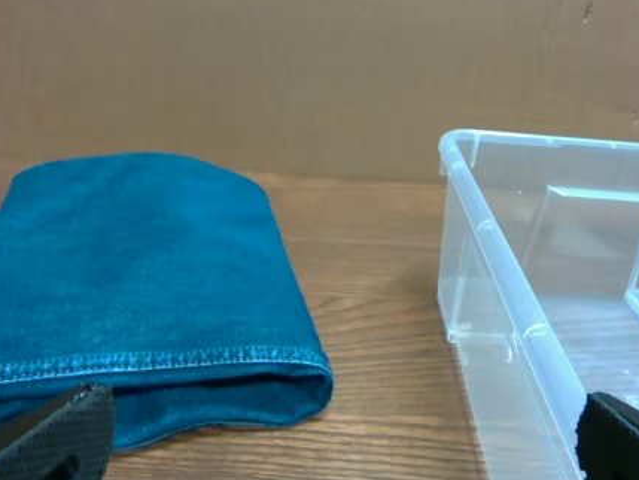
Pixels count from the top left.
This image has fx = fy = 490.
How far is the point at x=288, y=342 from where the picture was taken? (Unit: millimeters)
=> 287
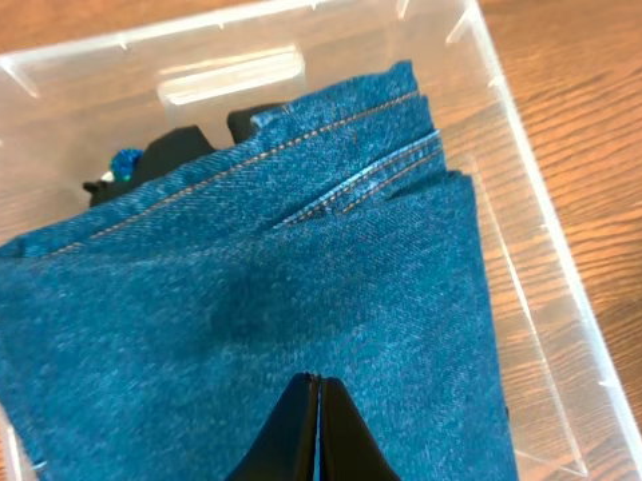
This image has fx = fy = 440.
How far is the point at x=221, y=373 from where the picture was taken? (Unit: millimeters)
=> 194
